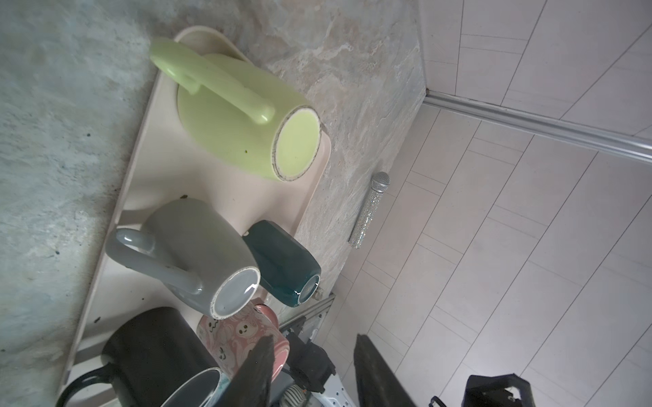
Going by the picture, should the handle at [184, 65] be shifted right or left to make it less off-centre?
right

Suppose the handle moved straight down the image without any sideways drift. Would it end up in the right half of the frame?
no

